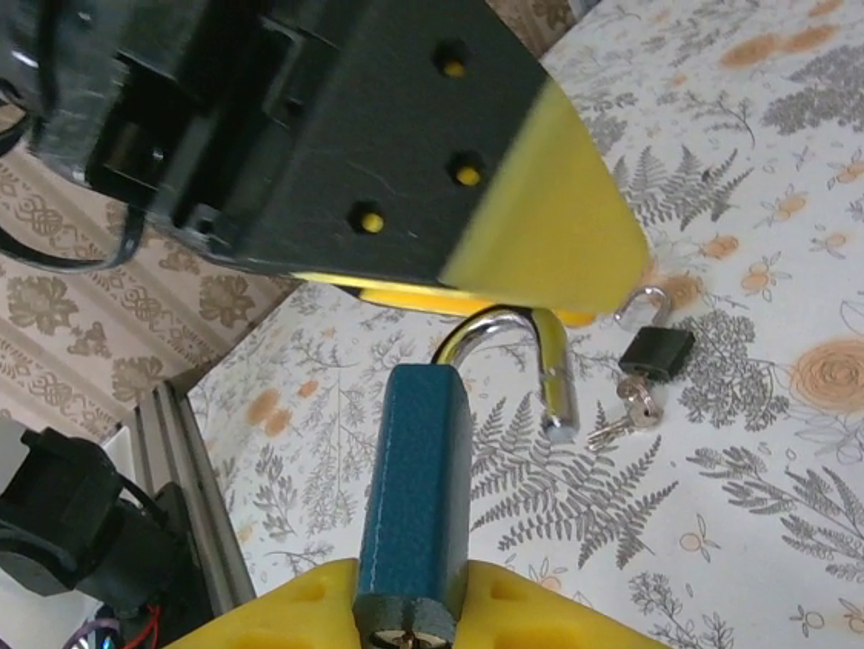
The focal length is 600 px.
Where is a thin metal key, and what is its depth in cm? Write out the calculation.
Position in the image: (646, 414)
Edge pixels: (591, 450), (654, 403)
Size in the image = √((654 − 591)² + (450 − 403)²) = 79 px
True size ≈ 4.0 cm
Distance = focal length × true size ÷ size in the image = 600 × 4.0 ÷ 79 = 30.4 cm
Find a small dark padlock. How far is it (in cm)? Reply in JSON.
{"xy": [660, 349], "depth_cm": 32.2}
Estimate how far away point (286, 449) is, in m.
0.48
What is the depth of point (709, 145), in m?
0.42
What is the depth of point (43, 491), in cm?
36.8
